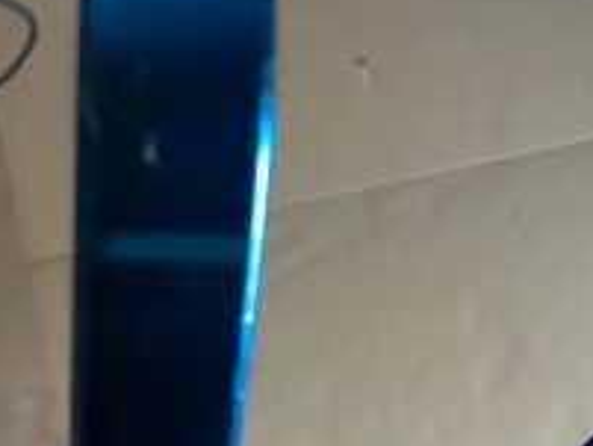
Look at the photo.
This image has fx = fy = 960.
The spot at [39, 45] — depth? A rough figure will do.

37in

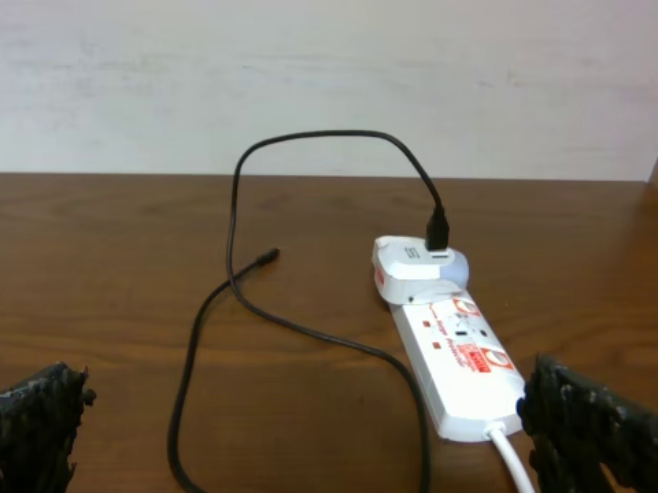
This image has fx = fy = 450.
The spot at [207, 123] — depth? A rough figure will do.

22in

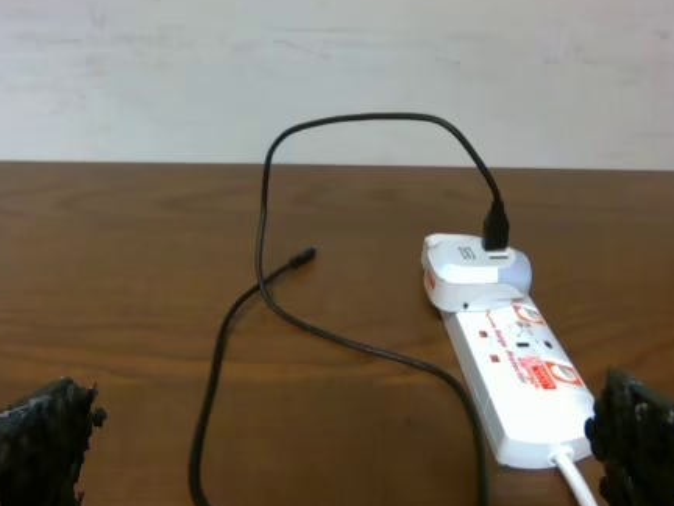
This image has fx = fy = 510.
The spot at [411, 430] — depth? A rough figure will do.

12in

